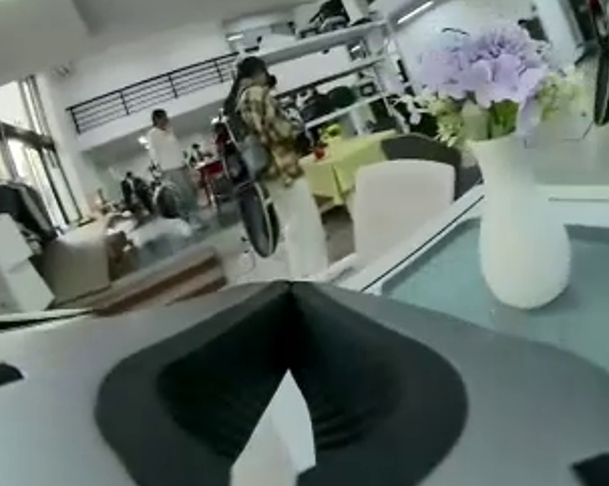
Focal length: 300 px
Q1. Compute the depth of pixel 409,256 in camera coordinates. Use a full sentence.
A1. The image puts pixel 409,256 at a depth of 54.0 cm.

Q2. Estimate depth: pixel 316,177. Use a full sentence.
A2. Along the camera's viewing axis, pixel 316,177 is 200.8 cm out.

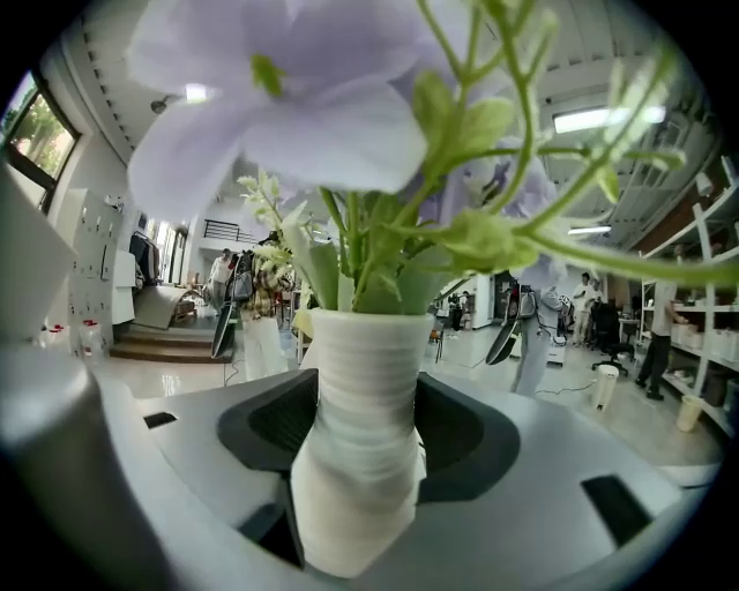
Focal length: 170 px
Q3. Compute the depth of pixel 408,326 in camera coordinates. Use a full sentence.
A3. The image puts pixel 408,326 at a depth of 6.1 cm.

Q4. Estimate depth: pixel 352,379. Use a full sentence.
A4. Along the camera's viewing axis, pixel 352,379 is 6.3 cm out.

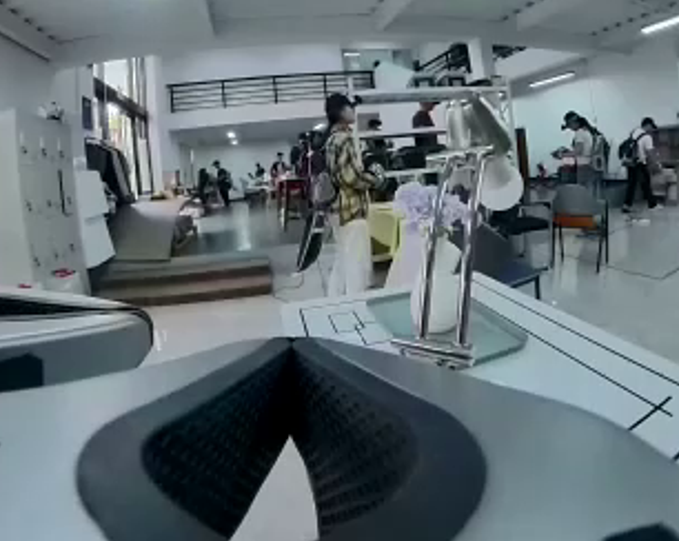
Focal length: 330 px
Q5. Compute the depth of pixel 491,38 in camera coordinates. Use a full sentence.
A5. The image puts pixel 491,38 at a depth of 331.6 cm.

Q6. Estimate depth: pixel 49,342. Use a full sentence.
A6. Along the camera's viewing axis, pixel 49,342 is 9.8 cm out.

